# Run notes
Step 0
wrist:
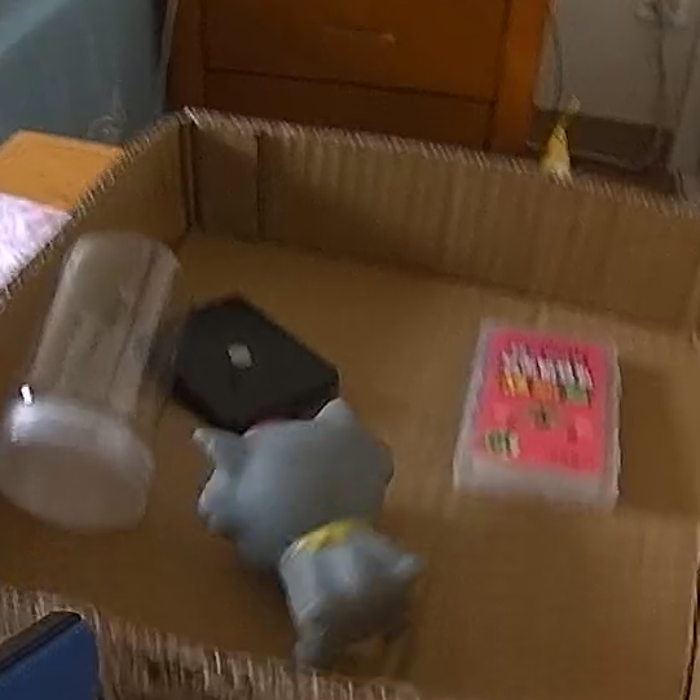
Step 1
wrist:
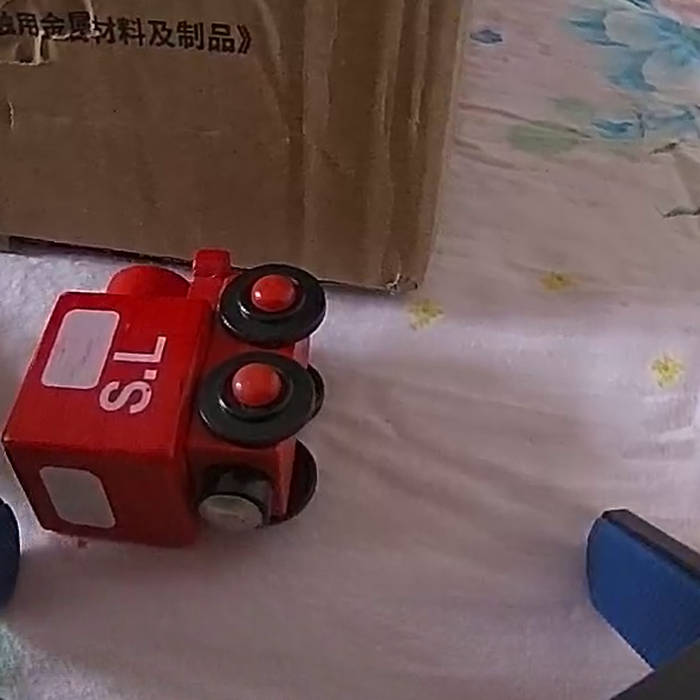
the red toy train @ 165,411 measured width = 5.1 centimetres
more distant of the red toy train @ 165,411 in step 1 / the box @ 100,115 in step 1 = the box
